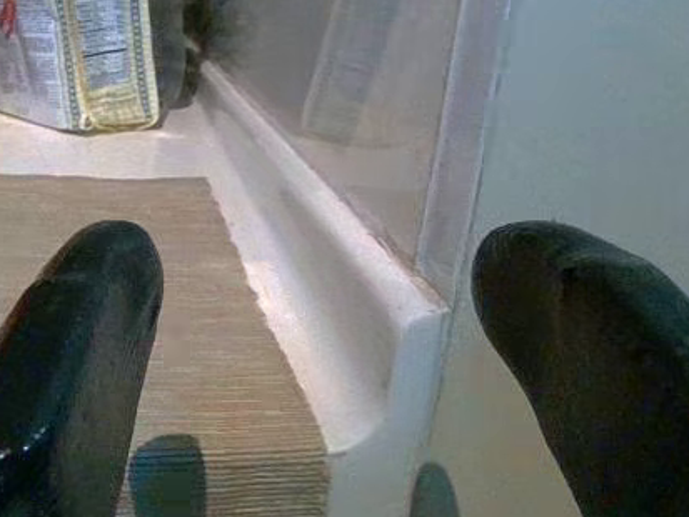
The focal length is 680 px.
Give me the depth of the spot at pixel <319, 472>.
156 mm
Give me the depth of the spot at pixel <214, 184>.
343 mm
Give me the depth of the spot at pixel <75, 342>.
68 mm
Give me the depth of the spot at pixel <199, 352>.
189 mm
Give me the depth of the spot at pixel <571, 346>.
84 mm
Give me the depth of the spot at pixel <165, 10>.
500 mm
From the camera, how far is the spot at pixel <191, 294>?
222 mm
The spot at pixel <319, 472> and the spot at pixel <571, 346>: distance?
88 mm
